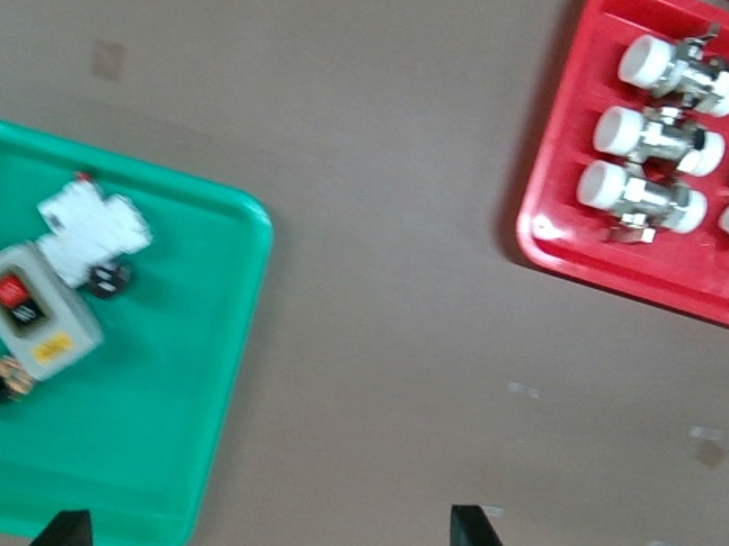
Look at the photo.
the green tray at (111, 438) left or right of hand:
Left
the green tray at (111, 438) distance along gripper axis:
36.4 cm
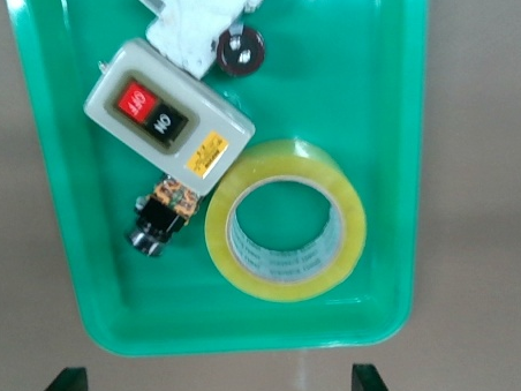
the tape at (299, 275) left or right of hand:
Right
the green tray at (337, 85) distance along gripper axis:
16.9 cm
